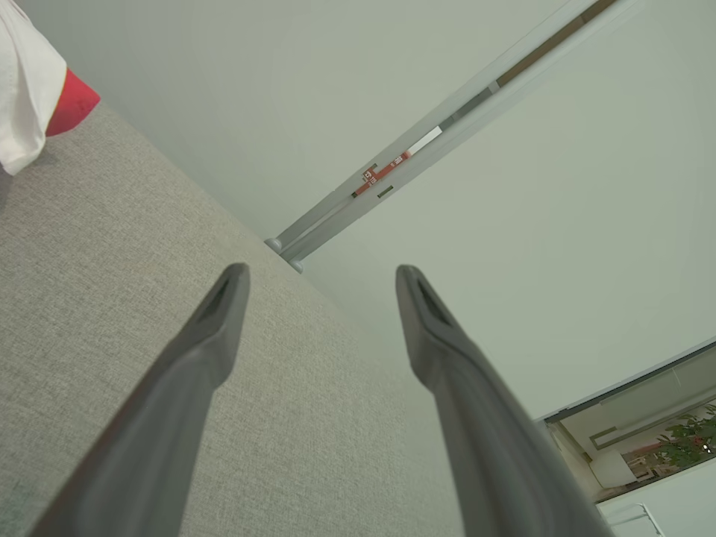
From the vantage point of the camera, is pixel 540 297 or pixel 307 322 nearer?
pixel 307 322

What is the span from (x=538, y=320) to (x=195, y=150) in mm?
884

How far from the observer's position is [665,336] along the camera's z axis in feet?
3.426

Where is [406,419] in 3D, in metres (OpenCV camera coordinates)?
(0.060, 0.191, 0.478)

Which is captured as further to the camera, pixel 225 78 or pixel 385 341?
pixel 385 341

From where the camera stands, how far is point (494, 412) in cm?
6.8

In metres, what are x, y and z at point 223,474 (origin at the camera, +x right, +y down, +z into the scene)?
(-0.082, 0.127, 0.216)

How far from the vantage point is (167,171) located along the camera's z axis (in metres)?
0.356

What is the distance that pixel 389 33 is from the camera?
22.92 inches

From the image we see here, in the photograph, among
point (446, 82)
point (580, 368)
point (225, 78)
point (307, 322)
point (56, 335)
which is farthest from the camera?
point (580, 368)

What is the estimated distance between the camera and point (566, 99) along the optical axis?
673 mm

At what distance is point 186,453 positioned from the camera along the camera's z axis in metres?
0.064

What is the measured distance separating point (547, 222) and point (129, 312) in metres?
0.809

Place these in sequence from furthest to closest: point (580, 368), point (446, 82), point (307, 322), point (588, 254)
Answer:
point (580, 368), point (588, 254), point (446, 82), point (307, 322)

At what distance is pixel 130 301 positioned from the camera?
0.223 m

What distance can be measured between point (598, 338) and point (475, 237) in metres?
0.500

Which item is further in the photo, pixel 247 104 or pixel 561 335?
pixel 561 335

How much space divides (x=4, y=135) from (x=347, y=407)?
0.340 meters

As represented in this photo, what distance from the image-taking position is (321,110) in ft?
2.077

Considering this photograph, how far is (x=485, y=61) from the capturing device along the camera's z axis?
2.050 ft

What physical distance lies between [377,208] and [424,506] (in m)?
0.515

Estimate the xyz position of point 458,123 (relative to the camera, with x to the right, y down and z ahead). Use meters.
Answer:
(0.179, -0.263, 0.675)

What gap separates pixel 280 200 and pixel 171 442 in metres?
0.693
